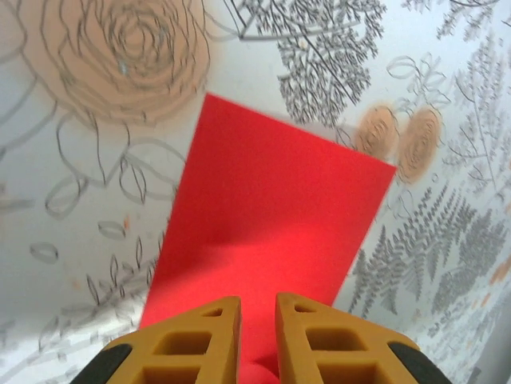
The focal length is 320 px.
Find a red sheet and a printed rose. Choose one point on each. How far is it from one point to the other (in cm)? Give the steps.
Red sheet: at (275, 206), depth ≈ 11.4 cm
Printed rose: at (126, 60), depth ≈ 7.2 cm
Offset across the image ≈ 5.1 cm
Depth offset = 11.4 - 7.2 = 4.2 cm
Total distance = √(offset across the image² + depth offset²) = √(5.1² + 4.2²) = 6.6 cm
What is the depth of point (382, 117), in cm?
13.6
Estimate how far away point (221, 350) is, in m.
0.062
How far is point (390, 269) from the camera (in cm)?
19.4
